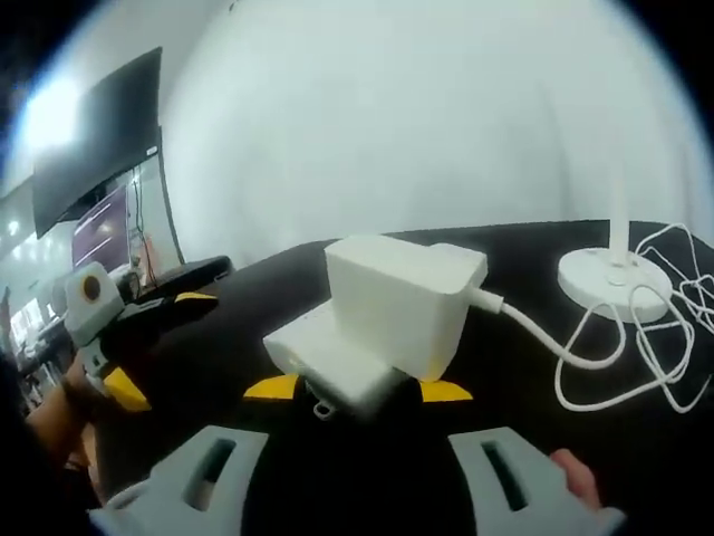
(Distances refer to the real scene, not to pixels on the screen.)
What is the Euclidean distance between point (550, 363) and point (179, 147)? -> Best guess: 2154 mm.
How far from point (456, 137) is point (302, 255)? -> I get 468 mm.
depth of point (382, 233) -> Point (382, 233) sits about 621 mm away.
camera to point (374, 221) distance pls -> Around 624 mm.
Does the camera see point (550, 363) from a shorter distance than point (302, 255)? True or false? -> true
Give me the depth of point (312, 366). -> About 104 mm.
